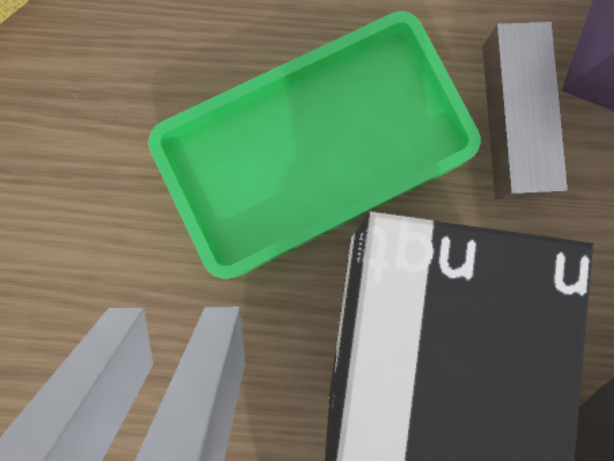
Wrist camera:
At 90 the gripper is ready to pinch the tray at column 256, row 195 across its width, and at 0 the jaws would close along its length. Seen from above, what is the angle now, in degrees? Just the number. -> 26
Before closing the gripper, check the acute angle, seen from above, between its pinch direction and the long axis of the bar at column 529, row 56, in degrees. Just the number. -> 87
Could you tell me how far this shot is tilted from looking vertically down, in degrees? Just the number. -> 4
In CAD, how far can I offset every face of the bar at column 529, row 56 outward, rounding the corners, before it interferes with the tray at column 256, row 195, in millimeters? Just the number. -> 8
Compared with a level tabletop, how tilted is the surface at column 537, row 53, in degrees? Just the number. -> 0
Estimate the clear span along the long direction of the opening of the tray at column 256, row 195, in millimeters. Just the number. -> 102
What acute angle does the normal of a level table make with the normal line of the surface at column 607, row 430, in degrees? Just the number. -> 80
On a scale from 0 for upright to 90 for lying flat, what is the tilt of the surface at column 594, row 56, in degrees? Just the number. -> 0
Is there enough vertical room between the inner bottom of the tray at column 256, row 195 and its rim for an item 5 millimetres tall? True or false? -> true
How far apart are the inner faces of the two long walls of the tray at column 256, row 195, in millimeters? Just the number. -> 54
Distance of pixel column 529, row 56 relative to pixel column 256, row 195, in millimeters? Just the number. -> 113
